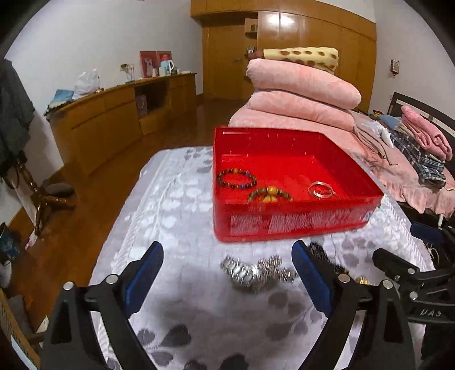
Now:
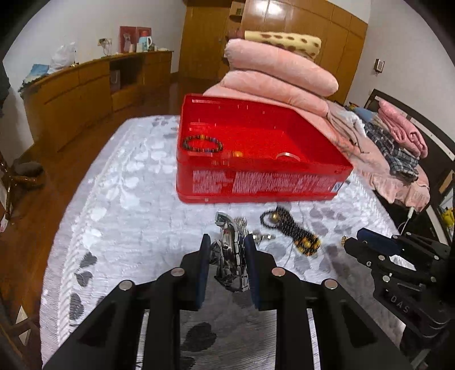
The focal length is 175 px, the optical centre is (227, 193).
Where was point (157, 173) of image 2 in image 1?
[194, 212]
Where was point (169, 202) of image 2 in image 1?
[207, 242]
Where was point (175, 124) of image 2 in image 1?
[208, 156]
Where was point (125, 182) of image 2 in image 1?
[163, 221]
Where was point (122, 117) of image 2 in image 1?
[152, 142]
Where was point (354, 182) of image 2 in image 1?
[384, 204]
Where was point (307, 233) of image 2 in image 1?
[339, 267]
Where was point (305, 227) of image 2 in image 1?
[337, 261]
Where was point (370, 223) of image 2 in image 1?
[400, 247]
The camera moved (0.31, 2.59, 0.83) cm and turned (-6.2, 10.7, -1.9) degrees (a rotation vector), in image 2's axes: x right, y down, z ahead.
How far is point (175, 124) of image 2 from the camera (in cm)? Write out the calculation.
In image 1: (208, 156)
Lens distortion: too large to triangulate
Depth by eye ≈ 33.8 cm
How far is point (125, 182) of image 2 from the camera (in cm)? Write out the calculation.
In image 1: (163, 221)
Lens distortion: too large to triangulate
Depth by eye ≈ 20.4 cm
